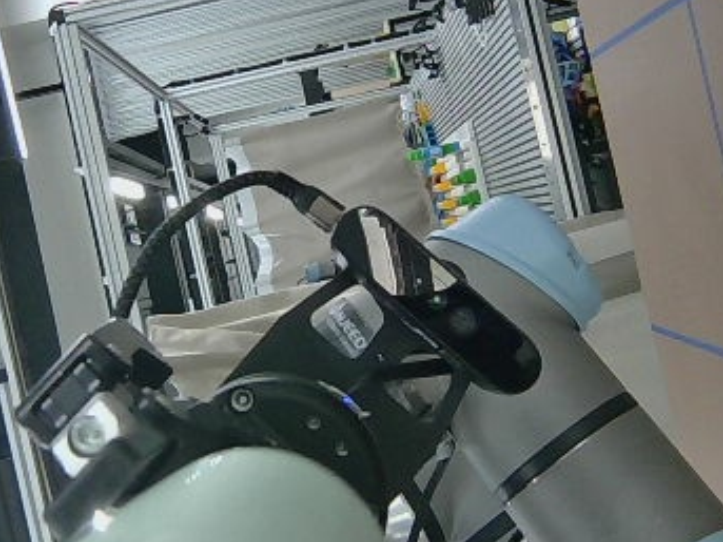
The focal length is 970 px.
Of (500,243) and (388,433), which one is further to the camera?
(500,243)

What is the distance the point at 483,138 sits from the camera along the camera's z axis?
2750mm

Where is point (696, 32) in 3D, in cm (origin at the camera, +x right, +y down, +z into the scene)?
(34.7, -24.7, 100.4)

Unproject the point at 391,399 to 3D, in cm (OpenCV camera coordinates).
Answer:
(1.1, 4.8, 36.6)

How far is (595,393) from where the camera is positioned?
1.446 ft

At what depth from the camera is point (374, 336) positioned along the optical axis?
0.364 m

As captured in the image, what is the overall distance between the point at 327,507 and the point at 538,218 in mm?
328

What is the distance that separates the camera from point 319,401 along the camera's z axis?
1.165 ft

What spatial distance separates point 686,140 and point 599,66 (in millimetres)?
289

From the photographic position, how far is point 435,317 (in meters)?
0.366

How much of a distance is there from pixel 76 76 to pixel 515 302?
1.942 metres

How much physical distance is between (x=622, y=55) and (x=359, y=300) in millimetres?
1002

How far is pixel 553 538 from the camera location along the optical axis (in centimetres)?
43.4

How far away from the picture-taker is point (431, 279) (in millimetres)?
377

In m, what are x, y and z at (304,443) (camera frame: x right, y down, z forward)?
(-0.020, 0.061, 0.351)

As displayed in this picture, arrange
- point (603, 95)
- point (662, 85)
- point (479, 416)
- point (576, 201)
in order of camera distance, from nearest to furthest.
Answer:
1. point (479, 416)
2. point (662, 85)
3. point (603, 95)
4. point (576, 201)

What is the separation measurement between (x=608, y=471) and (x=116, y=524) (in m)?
0.296

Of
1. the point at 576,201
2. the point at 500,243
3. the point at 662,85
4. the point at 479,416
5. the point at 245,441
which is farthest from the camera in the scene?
the point at 576,201

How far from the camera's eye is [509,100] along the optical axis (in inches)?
90.03

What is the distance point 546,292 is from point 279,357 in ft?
0.504

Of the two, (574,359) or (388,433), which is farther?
(574,359)

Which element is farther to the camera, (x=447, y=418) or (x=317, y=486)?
(x=447, y=418)

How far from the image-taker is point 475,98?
2.764 m
